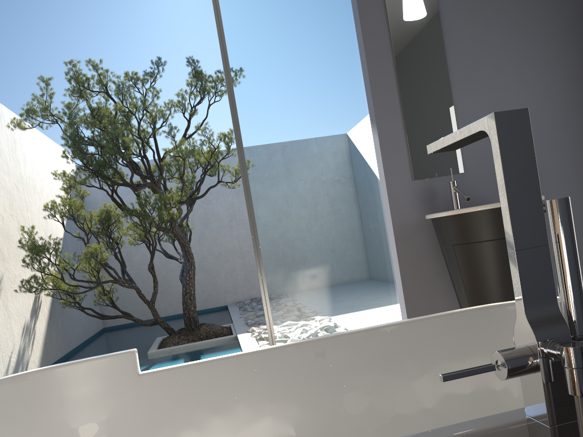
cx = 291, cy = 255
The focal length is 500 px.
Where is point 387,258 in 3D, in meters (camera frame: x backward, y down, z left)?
(-3.37, 0.02, -0.64)

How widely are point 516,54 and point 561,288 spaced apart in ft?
10.5

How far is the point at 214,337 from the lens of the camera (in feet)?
19.2

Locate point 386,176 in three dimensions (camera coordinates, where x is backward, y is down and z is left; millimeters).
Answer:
(-3243, -509, -614)

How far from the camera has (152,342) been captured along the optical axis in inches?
255

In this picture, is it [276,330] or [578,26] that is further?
[578,26]

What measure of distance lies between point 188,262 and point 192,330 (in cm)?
82

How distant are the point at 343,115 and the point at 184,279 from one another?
11.0ft

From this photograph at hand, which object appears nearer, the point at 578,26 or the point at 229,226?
the point at 578,26

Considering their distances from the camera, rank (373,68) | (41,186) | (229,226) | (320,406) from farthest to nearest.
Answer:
(229,226), (41,186), (373,68), (320,406)

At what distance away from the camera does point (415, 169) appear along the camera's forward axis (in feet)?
10.7

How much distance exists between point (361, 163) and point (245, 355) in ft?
6.90

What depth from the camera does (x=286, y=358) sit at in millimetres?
1557

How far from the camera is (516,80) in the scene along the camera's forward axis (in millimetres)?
3386

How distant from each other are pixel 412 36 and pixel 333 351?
2489 mm

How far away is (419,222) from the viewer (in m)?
3.28

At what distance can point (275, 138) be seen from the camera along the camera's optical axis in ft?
10.6

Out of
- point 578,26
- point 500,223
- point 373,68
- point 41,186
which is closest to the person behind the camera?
point 500,223

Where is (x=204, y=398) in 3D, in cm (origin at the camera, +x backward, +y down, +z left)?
(-151, 43, 26)

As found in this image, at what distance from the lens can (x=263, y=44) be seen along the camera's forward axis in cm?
323

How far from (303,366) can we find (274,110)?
212cm

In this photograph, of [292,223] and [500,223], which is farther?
[292,223]

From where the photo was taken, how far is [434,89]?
10.8ft
